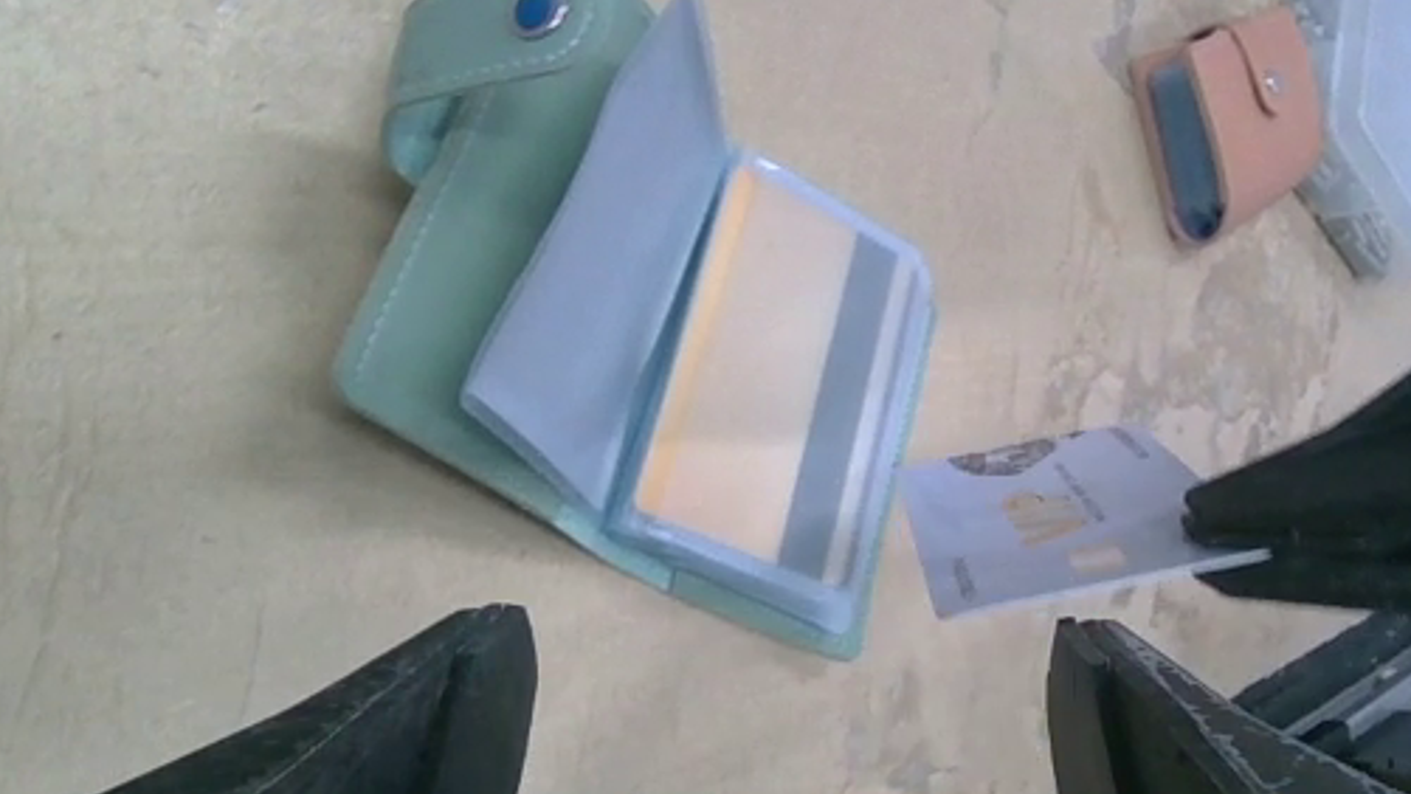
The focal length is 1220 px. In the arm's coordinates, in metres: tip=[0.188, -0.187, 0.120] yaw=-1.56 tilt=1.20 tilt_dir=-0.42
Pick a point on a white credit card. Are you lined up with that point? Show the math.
White credit card: pixel (1046, 516)
Going straight down, the gripper lands at: (361, 637)
Offset right in the image ≈ 0.075 m
Offset up in the image ≈ 0.022 m
Image right, in the arm's axes = (cos(yaw), sin(yaw)) = (cos(-1.56), sin(-1.56)) = (0.011, -1.000)
Image up, in the arm's axes = (-sin(yaw), cos(yaw)) = (1.000, 0.011)
Move = offset right × image right + offset up × image up = 0.075 × (0.011, -1.000) + 0.022 × (1.000, 0.011) = (0.023, -0.075) m
Goal = tip + move = (0.188, -0.187) + (0.023, -0.075) = (0.211, -0.262) m
Length of the move = √(0.023² + (-0.075)²) = 0.078 m
Lined up (within 0.02 m)? 0.078 ≥ 0.02, so no
